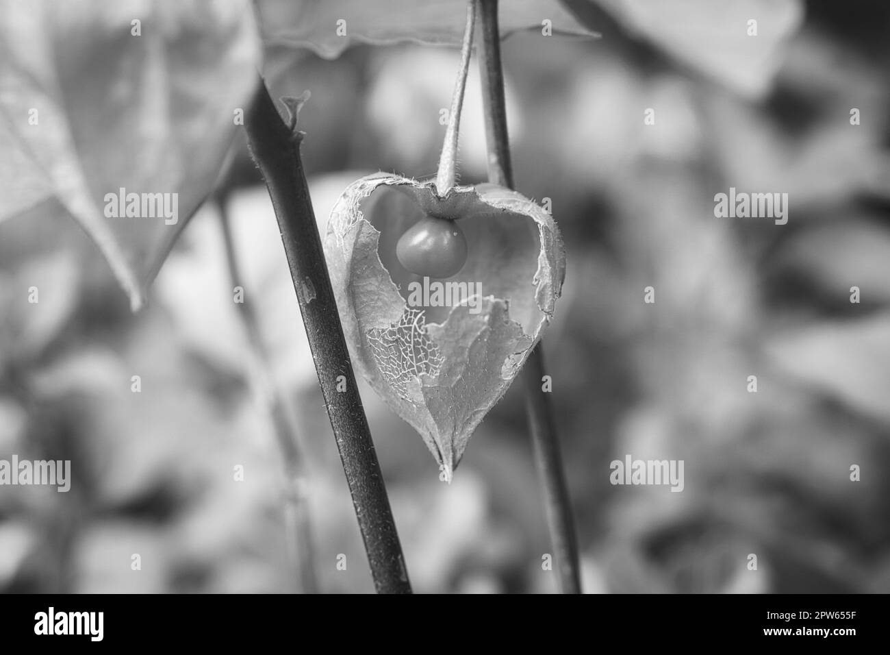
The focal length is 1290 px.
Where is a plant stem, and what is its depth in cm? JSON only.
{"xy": [326, 334], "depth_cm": 21.7}
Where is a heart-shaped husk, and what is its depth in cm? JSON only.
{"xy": [430, 334], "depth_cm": 24.4}
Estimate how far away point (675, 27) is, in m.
0.326
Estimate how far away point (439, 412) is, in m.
0.245
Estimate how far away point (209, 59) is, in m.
0.184
